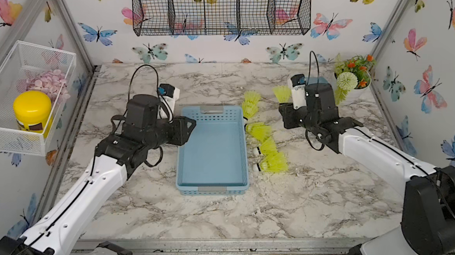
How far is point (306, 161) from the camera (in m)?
0.964
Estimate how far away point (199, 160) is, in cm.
95.8
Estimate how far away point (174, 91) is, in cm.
72.1
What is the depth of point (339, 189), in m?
0.904
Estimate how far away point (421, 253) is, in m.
0.463
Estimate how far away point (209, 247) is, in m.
0.819
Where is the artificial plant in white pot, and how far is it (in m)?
(353, 73), 0.998 m
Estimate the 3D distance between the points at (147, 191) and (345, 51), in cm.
93.8
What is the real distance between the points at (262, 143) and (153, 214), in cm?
40.7
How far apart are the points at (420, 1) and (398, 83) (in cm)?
29.4
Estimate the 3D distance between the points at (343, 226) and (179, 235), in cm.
46.8
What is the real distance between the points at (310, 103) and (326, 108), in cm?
3.9
